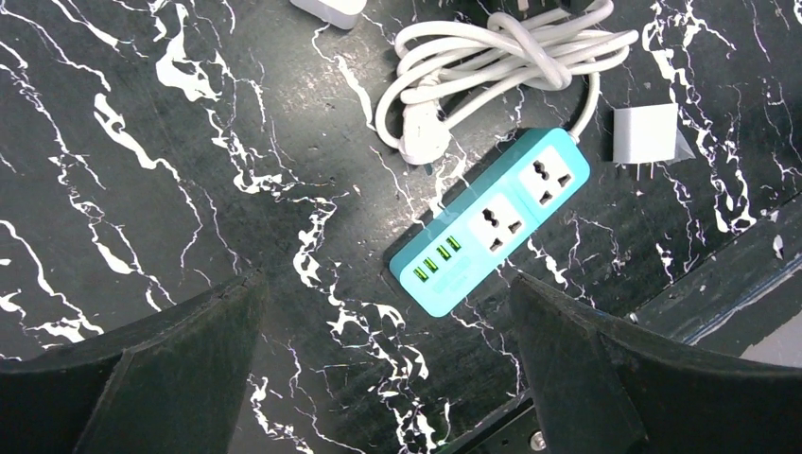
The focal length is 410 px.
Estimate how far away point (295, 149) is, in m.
0.279
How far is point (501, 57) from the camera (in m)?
0.268
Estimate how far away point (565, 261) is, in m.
0.343
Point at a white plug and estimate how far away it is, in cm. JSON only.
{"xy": [343, 21], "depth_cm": 25.6}
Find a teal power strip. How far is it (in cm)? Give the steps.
Position in the image: (519, 191)
Opposite edges: (410, 294), (572, 142)
Size in pixels = √((572 - 410)² + (294 - 142)²) = 222 px
Real size ≈ 15.8 cm
Depth = focal length · real size / size in pixels = 410 · 15.8 / 222 = 29.2 cm
